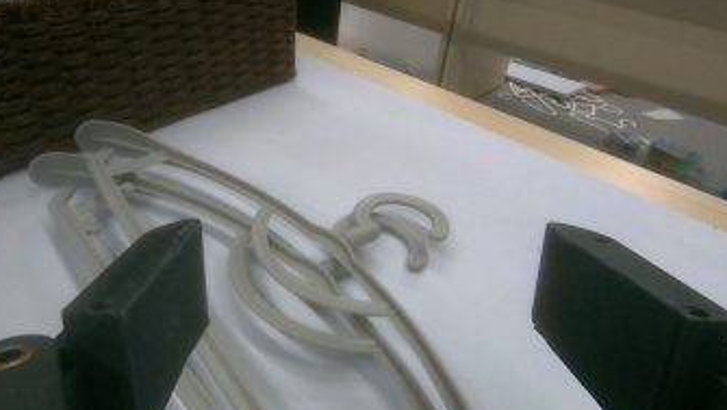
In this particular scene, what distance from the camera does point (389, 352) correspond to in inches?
9.33

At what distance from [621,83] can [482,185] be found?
136.1 centimetres

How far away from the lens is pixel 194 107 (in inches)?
17.16

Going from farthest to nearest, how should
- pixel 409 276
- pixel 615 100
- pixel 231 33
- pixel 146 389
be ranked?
1. pixel 615 100
2. pixel 231 33
3. pixel 409 276
4. pixel 146 389

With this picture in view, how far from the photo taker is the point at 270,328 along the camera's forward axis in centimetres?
25.6

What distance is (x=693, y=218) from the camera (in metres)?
0.418

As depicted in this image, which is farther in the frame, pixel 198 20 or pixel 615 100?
pixel 615 100

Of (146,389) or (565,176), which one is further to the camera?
(565,176)

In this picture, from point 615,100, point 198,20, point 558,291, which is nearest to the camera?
point 558,291

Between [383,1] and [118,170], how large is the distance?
1.819 meters

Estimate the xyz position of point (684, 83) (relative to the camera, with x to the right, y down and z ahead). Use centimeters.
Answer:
(90.6, -34.3, 141.3)

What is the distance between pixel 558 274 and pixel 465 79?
6.709 ft

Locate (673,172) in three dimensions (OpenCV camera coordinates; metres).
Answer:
(1.089, -0.113, 1.747)

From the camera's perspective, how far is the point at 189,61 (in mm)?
413

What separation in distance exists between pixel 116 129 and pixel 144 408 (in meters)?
0.337

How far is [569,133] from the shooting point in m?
1.962

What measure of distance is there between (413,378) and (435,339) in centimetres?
4.0

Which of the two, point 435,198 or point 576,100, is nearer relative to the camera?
point 435,198

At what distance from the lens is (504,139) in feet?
1.514

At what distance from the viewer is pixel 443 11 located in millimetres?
1784

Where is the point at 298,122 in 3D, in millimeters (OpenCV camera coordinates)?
(-63, -78, 449)

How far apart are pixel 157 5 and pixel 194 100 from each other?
0.090 metres

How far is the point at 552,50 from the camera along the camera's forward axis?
1605mm
